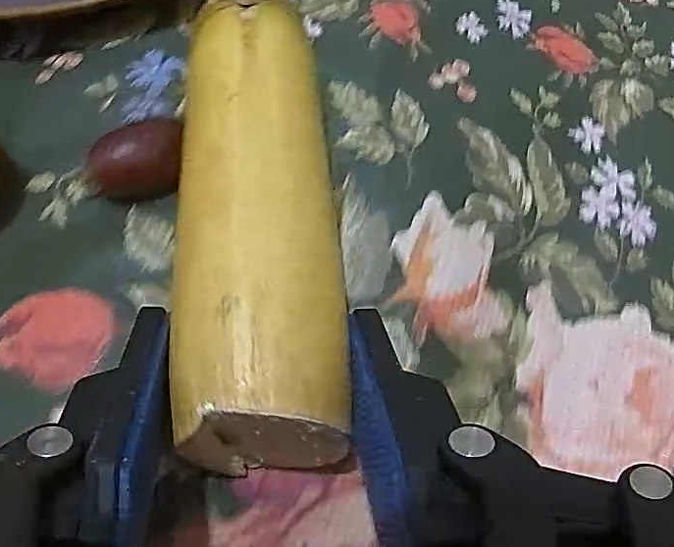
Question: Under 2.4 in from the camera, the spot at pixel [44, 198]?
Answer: Nope.

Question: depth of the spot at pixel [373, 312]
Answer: 4.5 in, roughly.

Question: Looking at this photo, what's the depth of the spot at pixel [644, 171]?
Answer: 6.8 in.

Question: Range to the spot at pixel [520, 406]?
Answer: Around 5.6 in.

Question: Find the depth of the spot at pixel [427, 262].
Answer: 5.8 in, roughly.

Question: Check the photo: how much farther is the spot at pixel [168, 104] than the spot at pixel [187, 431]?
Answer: The spot at pixel [168, 104] is 2.5 in farther back.

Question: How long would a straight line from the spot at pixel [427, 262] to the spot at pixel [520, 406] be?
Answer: Somewhere around 1.7 in.

